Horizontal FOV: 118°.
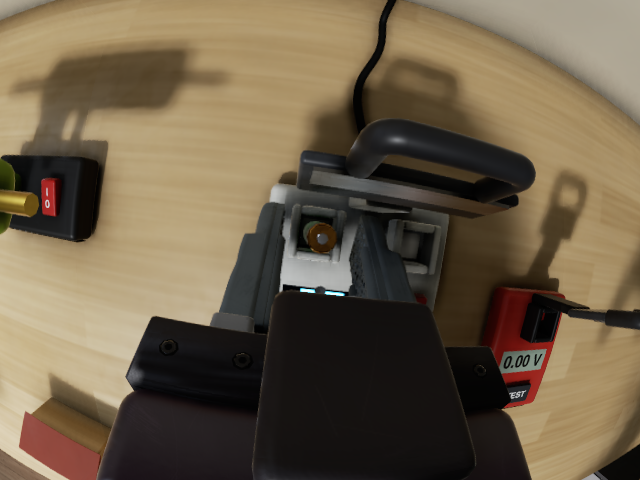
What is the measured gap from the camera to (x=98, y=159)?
0.188 metres

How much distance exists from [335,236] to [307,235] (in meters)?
0.013

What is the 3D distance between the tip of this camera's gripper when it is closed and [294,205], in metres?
0.023

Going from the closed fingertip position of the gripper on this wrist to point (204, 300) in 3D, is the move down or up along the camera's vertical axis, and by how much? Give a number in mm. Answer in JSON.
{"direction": "down", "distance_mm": 46}

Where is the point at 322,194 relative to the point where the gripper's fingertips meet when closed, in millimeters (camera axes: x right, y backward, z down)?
(2, -30, -24)

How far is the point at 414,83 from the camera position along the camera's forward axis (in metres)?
0.205

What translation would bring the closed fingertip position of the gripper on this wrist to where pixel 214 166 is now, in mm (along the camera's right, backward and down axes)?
(-70, -39, -46)

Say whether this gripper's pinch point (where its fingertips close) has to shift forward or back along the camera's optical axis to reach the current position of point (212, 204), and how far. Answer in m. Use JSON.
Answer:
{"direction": "forward", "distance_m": 0.041}

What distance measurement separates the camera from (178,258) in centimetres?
20.0

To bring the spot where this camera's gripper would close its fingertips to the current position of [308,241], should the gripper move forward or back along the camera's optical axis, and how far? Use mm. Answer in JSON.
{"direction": "back", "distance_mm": 18}

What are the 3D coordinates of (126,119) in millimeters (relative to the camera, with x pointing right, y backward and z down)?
(-143, -188, -89)

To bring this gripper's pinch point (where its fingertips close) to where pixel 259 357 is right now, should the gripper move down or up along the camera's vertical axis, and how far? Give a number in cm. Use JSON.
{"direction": "down", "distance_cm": 3.1}

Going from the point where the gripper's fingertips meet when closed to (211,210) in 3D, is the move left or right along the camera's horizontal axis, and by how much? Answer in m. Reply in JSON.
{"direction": "left", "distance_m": 0.072}

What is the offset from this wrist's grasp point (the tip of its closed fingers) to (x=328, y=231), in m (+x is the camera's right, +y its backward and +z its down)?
(0.004, 0.018, 0.000)

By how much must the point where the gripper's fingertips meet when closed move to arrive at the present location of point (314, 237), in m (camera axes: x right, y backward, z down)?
(-0.002, 0.019, 0.003)

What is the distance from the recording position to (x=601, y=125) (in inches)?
8.86

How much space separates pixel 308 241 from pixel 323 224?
0.010 m

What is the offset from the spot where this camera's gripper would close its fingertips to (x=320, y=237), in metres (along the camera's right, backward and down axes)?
(0.001, 0.020, 0.003)

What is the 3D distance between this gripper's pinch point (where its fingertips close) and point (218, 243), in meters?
0.081

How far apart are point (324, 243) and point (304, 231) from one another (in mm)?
36
